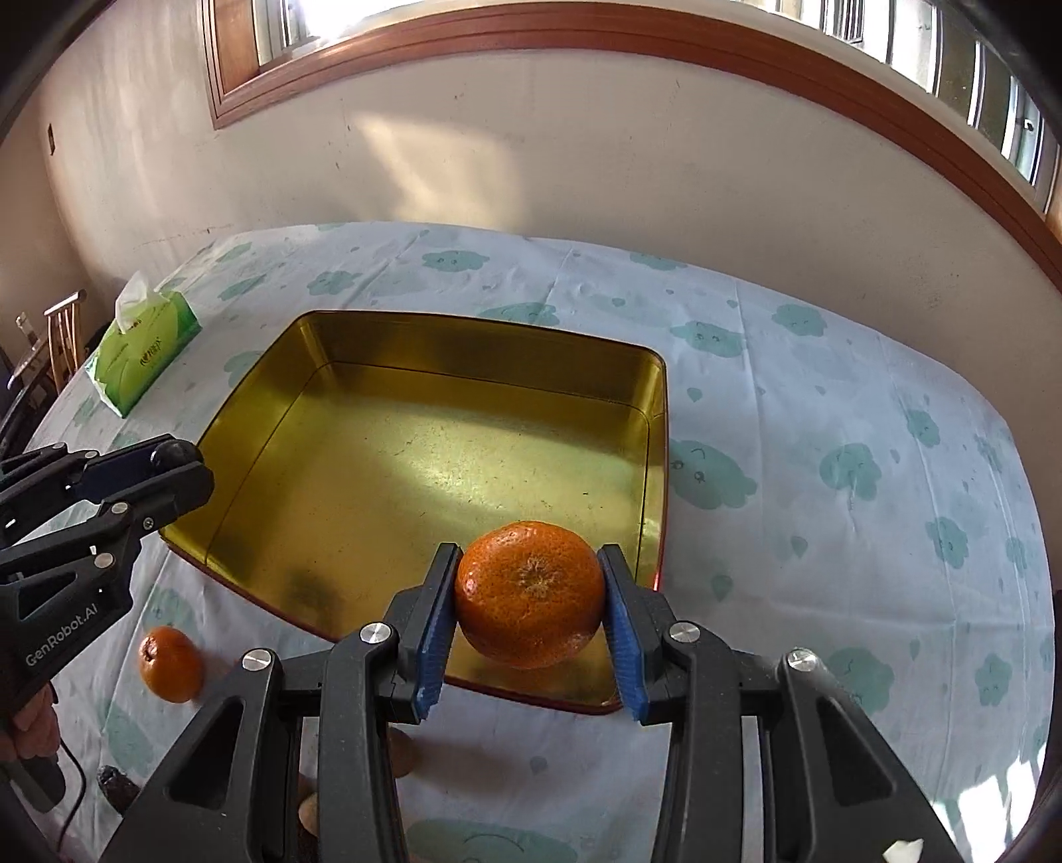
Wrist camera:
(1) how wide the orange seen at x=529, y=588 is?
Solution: roughly 3.8 centimeters
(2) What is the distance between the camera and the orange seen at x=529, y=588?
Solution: It's roughly 9.4 centimeters from the lens.
